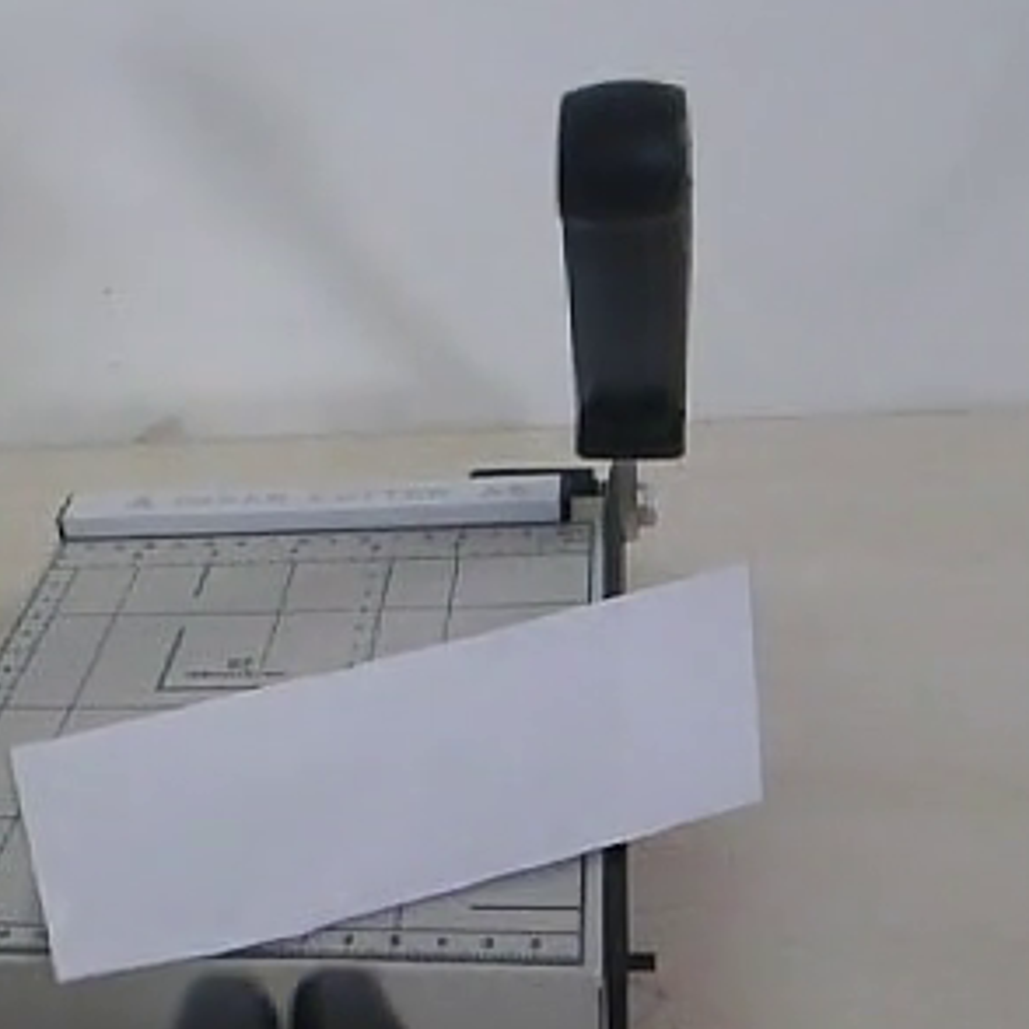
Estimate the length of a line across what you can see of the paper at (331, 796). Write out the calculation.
True size ≈ 18.2 cm
Endpoints: (37, 871), (756, 690)
Size in the image = √((756 − 37)² + (871 − 690)²) = 741 px
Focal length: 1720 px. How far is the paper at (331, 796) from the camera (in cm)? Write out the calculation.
Distance = focal length × true size / size in the image = 1720 × 18.2 / 741 = 42.2 cm
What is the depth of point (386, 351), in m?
0.682
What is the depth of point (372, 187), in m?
0.646
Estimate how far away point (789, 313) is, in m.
0.641
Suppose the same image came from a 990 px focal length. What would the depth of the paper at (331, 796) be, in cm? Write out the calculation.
Distance = focal length × true size / size in the image = 990 × 18.2 / 741 = 24.3 cm
